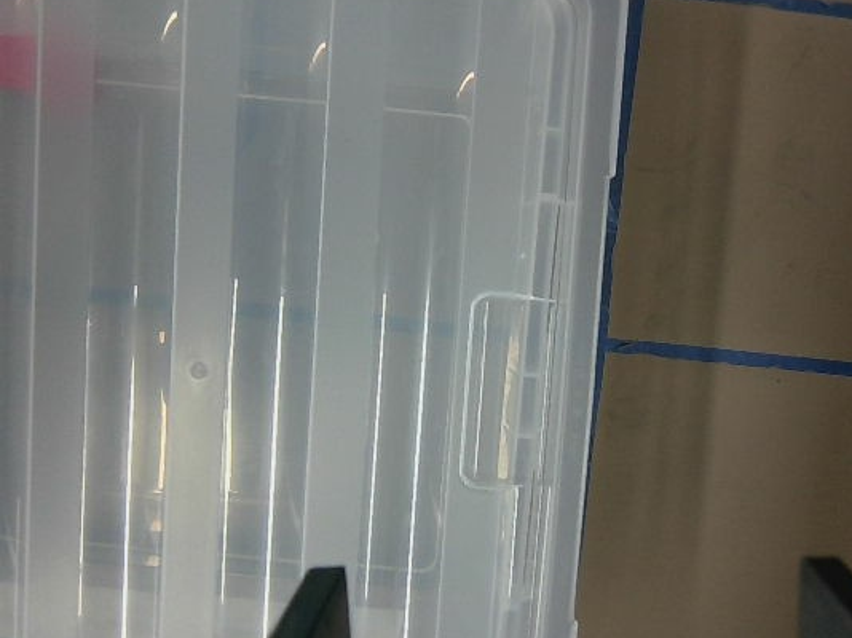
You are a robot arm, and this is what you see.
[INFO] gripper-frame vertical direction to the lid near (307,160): Up
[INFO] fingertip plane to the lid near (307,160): 331 mm
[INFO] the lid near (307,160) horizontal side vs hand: Left
